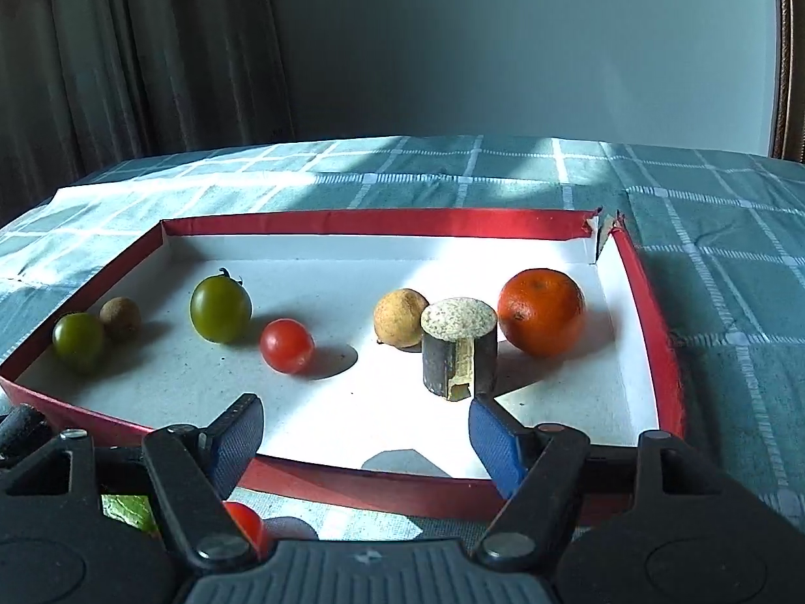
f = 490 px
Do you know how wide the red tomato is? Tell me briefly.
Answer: I'd say 1.1 inches.
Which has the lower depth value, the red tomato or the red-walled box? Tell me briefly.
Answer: The red tomato is closest.
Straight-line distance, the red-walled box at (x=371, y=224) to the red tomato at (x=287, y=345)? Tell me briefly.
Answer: Around 4.6 inches, point to point.
